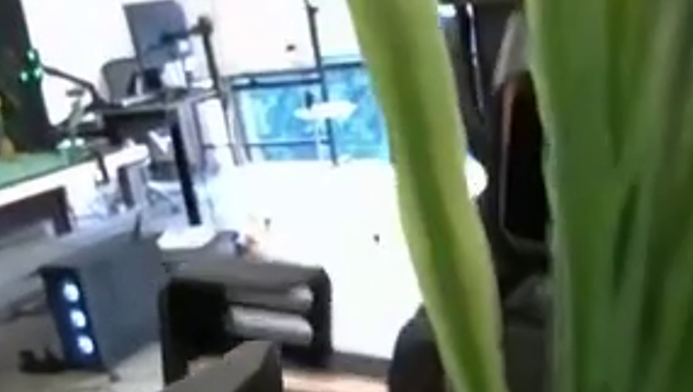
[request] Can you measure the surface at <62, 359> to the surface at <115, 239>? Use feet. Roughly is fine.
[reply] 2 feet
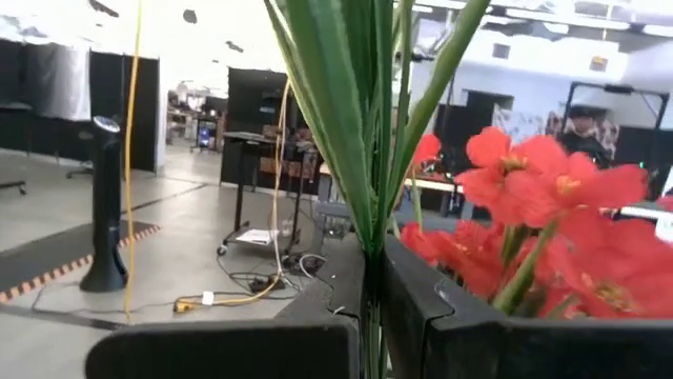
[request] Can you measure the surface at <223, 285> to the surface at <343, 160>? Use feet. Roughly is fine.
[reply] 8 feet
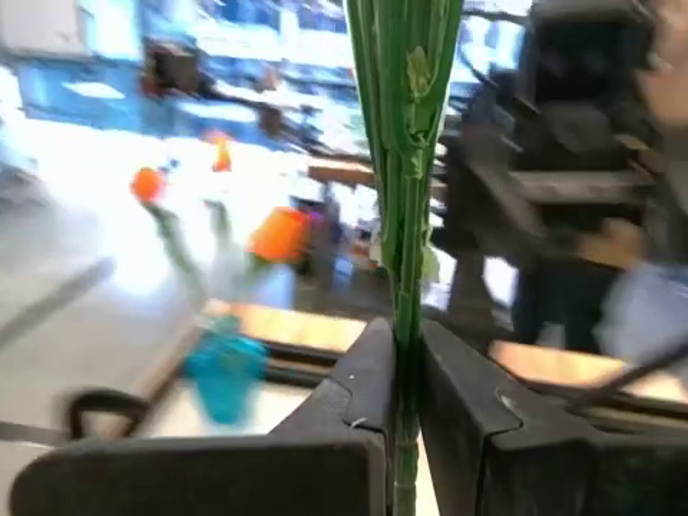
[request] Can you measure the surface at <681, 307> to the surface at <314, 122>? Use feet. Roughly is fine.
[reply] 10 feet
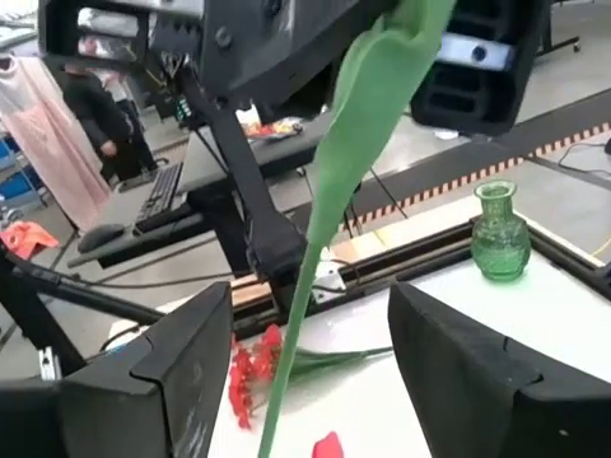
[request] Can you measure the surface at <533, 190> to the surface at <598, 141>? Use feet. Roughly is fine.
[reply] 2 feet
